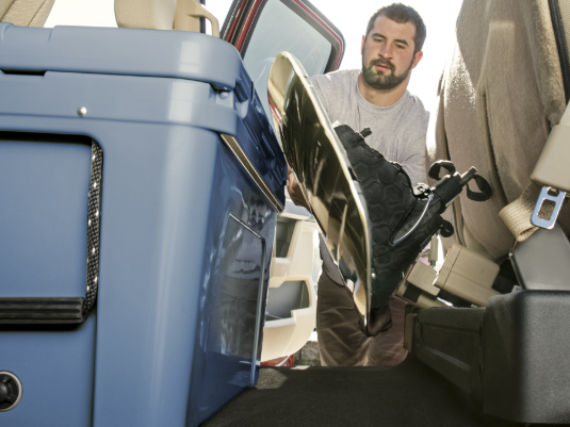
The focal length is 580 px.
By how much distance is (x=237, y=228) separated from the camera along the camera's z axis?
944mm

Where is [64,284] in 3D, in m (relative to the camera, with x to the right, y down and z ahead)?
(-0.25, 0.08, 0.74)

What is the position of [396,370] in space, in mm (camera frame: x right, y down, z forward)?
(257, 348, 1319)

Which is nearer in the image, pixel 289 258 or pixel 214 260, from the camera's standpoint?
pixel 214 260

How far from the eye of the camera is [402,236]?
1057mm

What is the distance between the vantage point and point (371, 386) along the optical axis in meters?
1.14

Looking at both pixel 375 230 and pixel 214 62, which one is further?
pixel 375 230

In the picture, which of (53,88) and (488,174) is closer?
(53,88)

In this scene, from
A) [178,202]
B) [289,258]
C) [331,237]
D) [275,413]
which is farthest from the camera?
[289,258]

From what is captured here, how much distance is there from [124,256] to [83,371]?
141 millimetres

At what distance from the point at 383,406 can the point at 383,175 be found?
39cm

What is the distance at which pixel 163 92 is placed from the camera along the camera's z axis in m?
0.72

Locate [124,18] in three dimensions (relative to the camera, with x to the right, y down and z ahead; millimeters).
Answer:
(-386, -483, 1468)

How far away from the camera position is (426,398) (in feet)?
3.33

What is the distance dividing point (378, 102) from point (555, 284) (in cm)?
183

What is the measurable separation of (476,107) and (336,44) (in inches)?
69.0

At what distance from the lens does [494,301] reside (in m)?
0.71

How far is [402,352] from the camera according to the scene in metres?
2.34

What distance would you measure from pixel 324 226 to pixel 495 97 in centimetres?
41

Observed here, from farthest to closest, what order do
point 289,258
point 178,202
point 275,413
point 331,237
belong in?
1. point 289,258
2. point 331,237
3. point 275,413
4. point 178,202

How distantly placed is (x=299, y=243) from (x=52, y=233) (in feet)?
6.25

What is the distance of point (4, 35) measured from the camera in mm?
754

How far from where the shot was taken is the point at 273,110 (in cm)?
109
